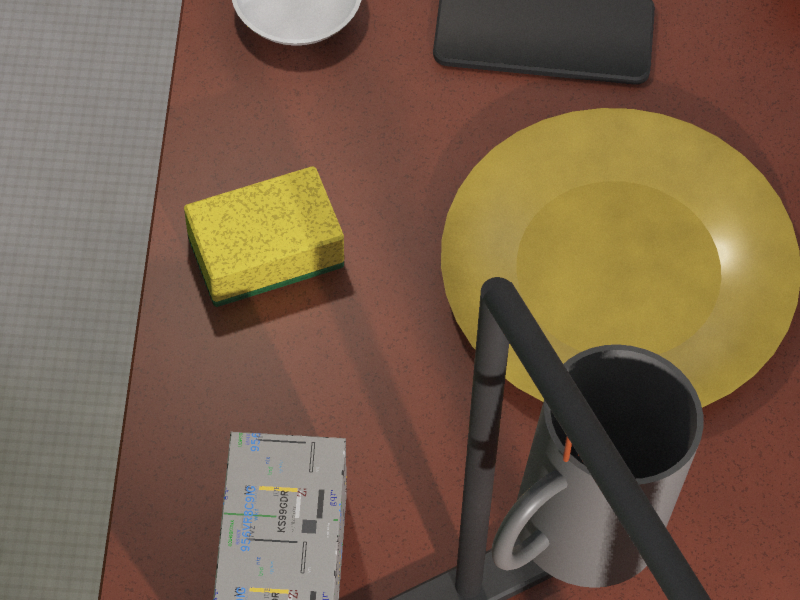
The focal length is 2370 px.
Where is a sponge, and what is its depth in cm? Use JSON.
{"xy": [264, 236], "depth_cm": 148.4}
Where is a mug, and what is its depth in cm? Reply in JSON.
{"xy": [567, 491], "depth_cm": 112.0}
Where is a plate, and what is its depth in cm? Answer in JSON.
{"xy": [628, 244], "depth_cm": 152.5}
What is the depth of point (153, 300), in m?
1.51
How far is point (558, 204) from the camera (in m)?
1.54
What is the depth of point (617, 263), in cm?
151.9
